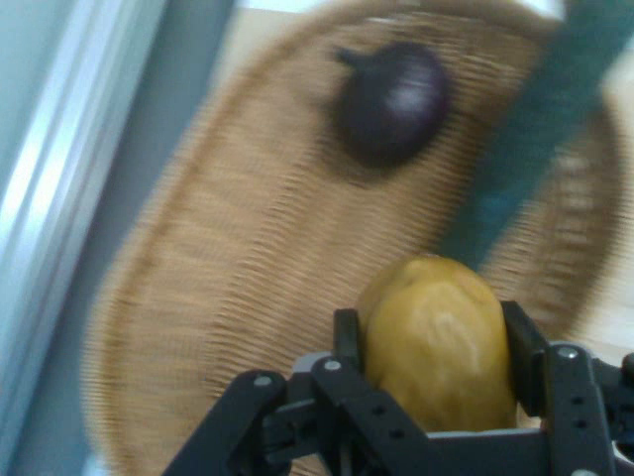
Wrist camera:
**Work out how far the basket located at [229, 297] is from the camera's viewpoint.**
416 millimeters, roughly.

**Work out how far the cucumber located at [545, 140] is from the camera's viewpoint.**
302 millimeters, roughly.

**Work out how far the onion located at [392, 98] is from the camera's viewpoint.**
355 millimeters, roughly.

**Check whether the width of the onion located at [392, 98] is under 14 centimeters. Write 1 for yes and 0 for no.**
1

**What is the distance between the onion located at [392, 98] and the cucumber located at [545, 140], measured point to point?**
Straight line: 94 millimeters.

